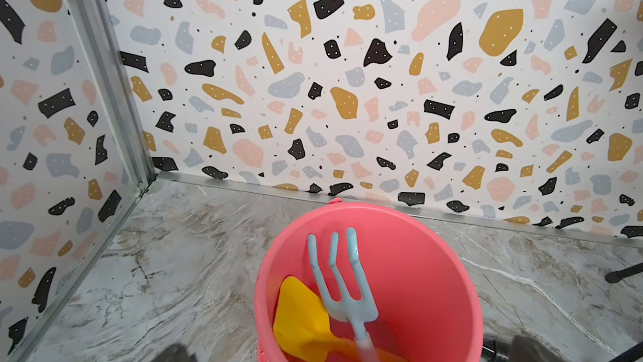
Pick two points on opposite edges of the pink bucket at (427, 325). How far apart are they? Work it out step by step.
True size ≈ 19.6 cm
Edges: (256, 324), (482, 324)
Size in pixels = 482 − 256 = 226 px
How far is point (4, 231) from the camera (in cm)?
38.4
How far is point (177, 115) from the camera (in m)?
0.561
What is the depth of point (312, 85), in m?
0.525
